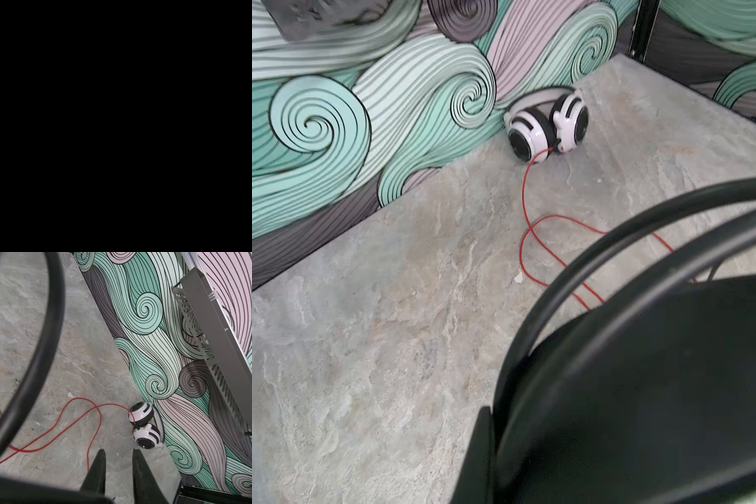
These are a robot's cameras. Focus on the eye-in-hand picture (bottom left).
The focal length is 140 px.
Query: Pixel x=87, y=482 and the white-and-black headphones at x=146, y=426: which is further from the camera?
Result: The white-and-black headphones at x=146, y=426 is further.
Query: How much distance lies between pixel x=251, y=293 and pixel x=20, y=274, point to point, in centimeters?
Result: approx 68.7 cm
Query: Estimate the camera's range to pixel x=169, y=328. [centimeters]
Result: Looks like 54.0 cm.
Query: How far from pixel x=137, y=415 is the white-and-black headphones at x=146, y=426, in centimeters?
Result: That's roughly 4.5 cm.
